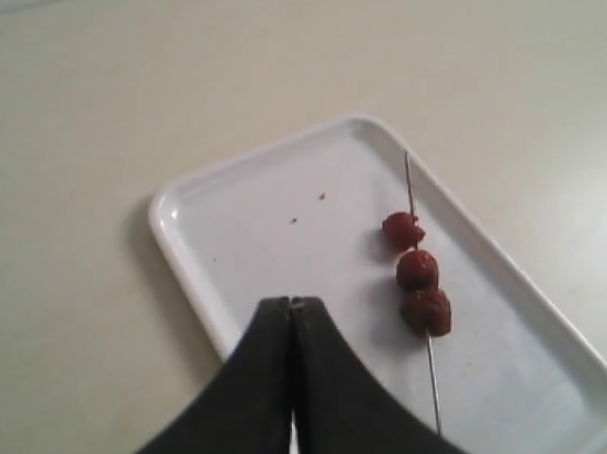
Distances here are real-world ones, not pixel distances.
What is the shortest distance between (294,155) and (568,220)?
0.664ft

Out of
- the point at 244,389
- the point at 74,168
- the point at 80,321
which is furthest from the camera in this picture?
the point at 74,168

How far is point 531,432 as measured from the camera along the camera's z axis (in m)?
0.31

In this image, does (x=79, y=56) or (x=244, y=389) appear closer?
(x=244, y=389)

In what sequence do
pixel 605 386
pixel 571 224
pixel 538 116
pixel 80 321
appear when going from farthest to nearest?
pixel 538 116
pixel 571 224
pixel 605 386
pixel 80 321

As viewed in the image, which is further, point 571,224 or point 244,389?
point 571,224

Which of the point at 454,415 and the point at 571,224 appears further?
the point at 571,224

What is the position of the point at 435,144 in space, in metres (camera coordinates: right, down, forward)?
(0.103, -0.065, 0.423)

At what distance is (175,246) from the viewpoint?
32.8cm

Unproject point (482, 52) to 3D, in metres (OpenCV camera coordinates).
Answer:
(0.165, -0.162, 0.500)

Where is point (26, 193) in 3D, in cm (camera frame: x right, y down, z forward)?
(-17.6, -2.1, 34.0)

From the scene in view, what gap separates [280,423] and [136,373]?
0.24m

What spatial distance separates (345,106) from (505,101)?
143 mm

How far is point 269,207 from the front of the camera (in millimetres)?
361

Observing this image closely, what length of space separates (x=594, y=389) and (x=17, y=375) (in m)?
0.32

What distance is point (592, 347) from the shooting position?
1.102 ft

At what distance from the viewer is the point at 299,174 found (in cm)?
38.1

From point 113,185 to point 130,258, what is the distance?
0.06m

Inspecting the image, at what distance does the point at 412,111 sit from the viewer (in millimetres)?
440

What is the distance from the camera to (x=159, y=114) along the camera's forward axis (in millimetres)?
395

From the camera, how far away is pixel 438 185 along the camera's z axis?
0.39 metres

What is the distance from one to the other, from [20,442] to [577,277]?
0.34 metres

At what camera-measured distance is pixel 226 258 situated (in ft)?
1.10
